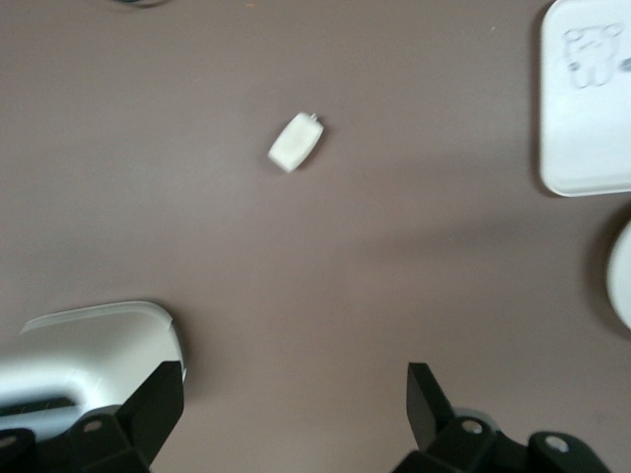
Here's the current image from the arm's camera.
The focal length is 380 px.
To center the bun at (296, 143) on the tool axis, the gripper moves 0.6 in to the left and 5.8 in up.
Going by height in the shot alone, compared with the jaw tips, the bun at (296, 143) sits higher.
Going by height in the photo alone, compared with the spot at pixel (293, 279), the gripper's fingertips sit lower.
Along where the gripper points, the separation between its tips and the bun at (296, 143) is 10.9 in.
